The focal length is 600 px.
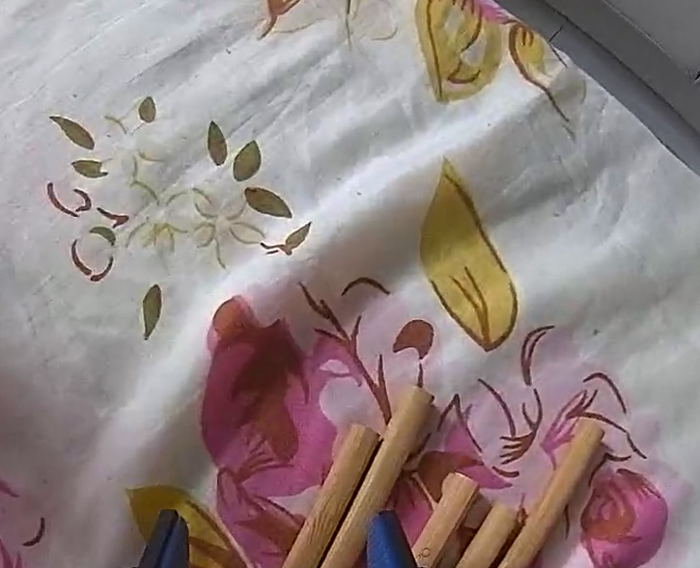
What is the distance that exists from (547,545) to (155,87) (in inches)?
6.80

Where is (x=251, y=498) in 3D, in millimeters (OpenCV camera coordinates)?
(-24, 52, 137)

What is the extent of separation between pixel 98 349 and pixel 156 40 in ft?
0.329

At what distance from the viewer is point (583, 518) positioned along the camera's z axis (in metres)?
0.148

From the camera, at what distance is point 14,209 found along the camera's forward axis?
150 millimetres

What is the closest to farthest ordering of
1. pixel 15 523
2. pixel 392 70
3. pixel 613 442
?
pixel 15 523
pixel 613 442
pixel 392 70

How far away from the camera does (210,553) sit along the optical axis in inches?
5.17

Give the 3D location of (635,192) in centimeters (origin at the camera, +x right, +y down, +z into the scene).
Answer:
(9.5, -3.3, 18.1)

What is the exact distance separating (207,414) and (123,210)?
0.061 metres

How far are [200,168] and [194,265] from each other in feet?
0.096

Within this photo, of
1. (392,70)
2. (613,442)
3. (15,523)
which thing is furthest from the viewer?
(392,70)

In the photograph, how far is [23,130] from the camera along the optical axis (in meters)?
0.158

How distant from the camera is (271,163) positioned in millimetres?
164

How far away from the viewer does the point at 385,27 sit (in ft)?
0.604

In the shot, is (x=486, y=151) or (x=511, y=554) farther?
(x=486, y=151)

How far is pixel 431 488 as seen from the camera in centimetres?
14.5

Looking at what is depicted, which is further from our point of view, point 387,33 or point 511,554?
point 387,33

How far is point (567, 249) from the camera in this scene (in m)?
0.169

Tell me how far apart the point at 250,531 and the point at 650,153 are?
17.7 cm

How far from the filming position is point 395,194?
159 millimetres

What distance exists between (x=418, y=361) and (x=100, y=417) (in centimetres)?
8.3

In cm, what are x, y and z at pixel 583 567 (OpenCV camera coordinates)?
(6.8, 7.5, 14.3)

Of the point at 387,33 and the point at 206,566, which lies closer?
the point at 206,566
